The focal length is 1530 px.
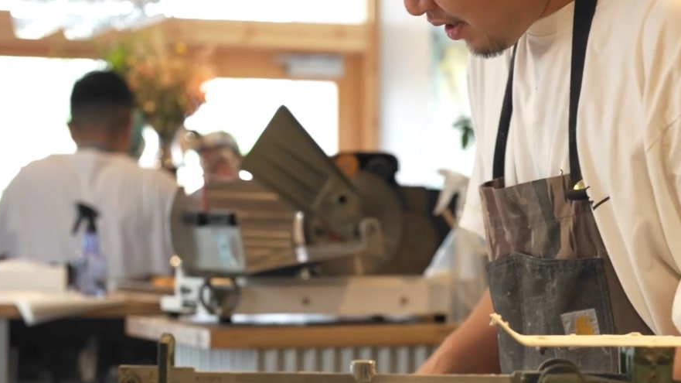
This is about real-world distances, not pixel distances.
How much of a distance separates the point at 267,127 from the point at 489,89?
4.26 ft

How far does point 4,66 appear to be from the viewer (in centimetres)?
1017

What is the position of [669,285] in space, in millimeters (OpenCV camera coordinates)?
(345, 98, 1582)

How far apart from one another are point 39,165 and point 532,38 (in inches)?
152

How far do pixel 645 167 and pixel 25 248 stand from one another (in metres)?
4.18

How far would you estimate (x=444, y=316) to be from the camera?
3.66 metres

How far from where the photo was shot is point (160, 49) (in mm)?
6581

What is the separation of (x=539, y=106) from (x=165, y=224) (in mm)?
3778

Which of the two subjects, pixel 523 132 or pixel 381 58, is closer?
pixel 523 132

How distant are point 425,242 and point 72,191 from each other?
6.78 feet

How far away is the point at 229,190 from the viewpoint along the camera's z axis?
3528 millimetres

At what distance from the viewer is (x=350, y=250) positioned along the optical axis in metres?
3.51

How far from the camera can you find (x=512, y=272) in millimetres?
1804

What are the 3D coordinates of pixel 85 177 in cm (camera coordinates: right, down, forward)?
(-88, -5, 542)

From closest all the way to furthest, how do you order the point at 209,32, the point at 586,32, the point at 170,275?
1. the point at 586,32
2. the point at 170,275
3. the point at 209,32

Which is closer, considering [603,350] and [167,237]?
[603,350]

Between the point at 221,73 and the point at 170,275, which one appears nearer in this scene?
the point at 170,275

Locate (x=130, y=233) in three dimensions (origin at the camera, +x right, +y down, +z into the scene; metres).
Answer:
(-0.73, 0.15, 5.41)

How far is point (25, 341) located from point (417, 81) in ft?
18.1

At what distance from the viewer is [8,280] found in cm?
483

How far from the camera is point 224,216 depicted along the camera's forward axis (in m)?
3.52

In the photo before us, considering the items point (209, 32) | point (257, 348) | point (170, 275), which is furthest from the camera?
point (209, 32)

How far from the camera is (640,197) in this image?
1561 millimetres
